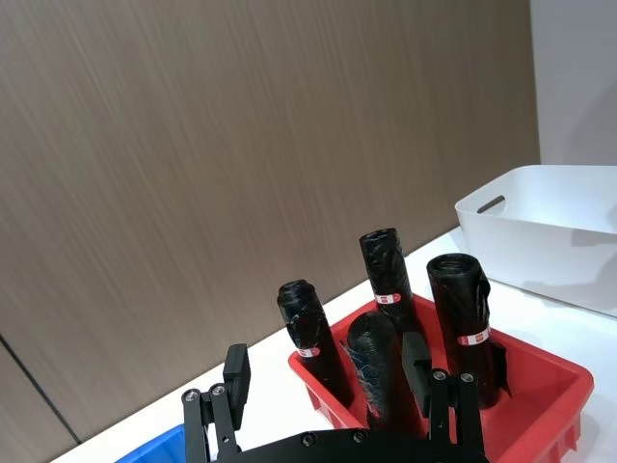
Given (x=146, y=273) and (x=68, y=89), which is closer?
(x=68, y=89)

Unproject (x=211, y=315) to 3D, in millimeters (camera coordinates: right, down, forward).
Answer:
(-145, 132, 557)

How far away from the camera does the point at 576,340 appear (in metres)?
0.420

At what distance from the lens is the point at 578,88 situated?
0.718 meters

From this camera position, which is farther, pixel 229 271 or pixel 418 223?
pixel 418 223

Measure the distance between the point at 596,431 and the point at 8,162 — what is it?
640 mm

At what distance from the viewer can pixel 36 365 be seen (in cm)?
46.1

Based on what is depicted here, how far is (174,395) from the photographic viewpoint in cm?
54.0

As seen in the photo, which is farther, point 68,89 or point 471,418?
point 68,89

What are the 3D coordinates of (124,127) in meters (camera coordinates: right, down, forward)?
(-0.227, -0.120, 0.463)

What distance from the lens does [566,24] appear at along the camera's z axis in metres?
0.693

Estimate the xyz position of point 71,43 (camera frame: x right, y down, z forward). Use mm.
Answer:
(-268, -205, 423)

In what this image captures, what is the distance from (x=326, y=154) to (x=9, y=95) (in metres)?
0.400

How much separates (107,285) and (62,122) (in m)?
0.204

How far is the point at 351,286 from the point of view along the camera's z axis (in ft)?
2.194

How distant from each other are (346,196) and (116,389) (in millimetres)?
437

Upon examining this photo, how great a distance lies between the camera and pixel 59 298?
1.511 ft

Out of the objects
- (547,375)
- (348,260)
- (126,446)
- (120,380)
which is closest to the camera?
(547,375)

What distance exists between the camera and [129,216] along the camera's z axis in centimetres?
48.2

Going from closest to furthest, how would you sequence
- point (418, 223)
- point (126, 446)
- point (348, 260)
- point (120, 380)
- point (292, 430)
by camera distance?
point (292, 430) < point (126, 446) < point (120, 380) < point (348, 260) < point (418, 223)

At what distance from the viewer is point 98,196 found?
462mm

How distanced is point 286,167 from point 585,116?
1.972 feet

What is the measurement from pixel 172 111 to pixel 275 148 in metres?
0.149
